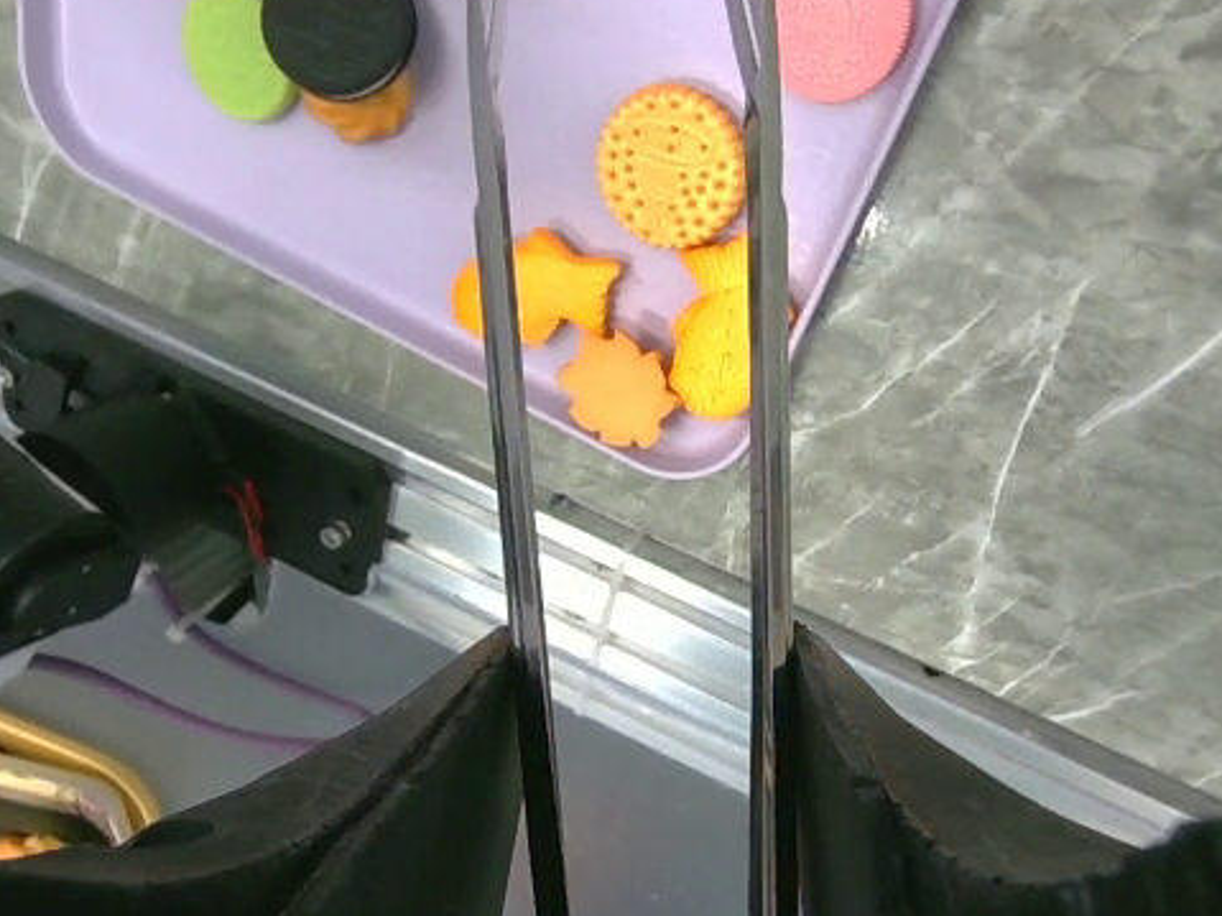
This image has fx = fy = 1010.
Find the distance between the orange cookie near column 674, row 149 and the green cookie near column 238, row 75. roughly 16.2 cm
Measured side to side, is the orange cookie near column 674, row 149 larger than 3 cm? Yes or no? yes
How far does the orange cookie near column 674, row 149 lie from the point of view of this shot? roughly 30.0 cm
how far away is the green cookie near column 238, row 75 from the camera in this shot roughly 34.2 cm
